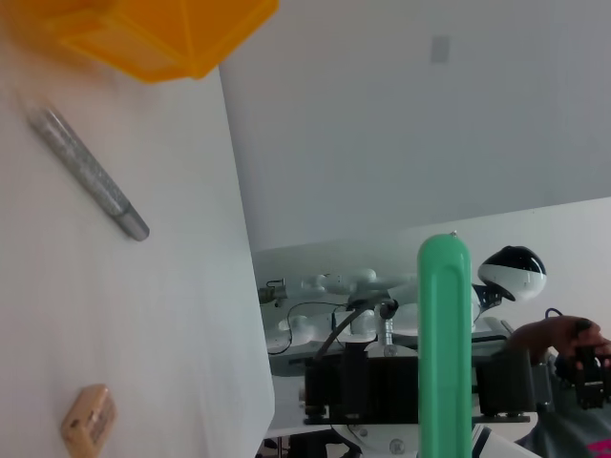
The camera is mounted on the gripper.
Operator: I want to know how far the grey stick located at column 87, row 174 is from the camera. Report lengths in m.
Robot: 0.326
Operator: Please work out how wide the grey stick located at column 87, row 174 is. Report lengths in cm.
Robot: 1.5
